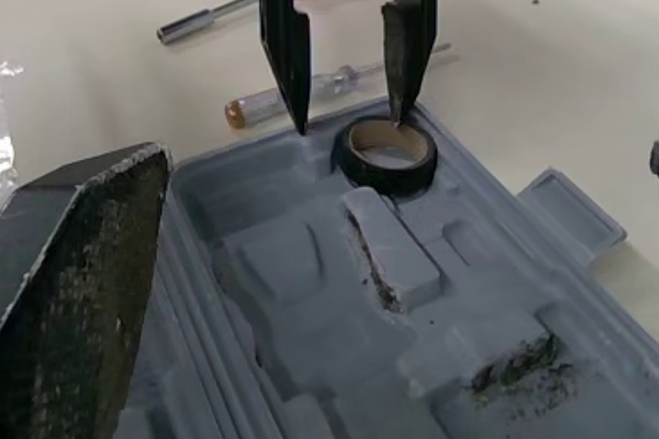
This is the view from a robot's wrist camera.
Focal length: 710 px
The true width of the tape roll at (366,135) is 1.6 in.
The depth of the tape roll at (366,135) is 11.4 in.
